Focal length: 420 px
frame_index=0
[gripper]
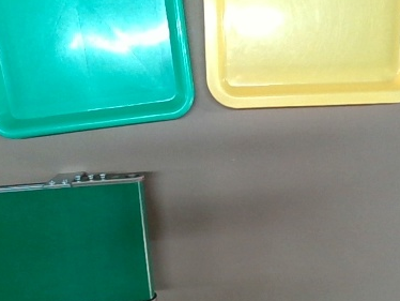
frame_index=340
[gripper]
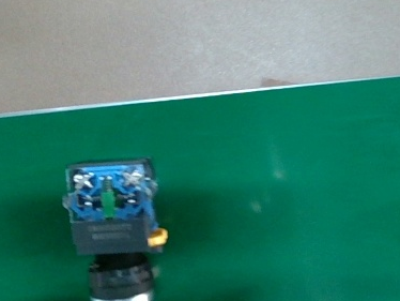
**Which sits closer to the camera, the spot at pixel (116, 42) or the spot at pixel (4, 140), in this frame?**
Going with the spot at pixel (4, 140).

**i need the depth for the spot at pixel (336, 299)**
That's 198 mm.

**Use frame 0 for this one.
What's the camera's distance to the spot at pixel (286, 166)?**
That's 535 mm.

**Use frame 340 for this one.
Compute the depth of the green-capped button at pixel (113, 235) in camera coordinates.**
180 mm, roughly.

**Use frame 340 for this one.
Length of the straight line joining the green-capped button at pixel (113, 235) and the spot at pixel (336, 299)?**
I get 112 mm.

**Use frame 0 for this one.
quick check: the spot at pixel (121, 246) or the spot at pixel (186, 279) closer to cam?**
Pretty sure it's the spot at pixel (121, 246).

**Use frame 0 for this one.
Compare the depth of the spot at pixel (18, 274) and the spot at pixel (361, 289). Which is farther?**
The spot at pixel (361, 289) is deeper.

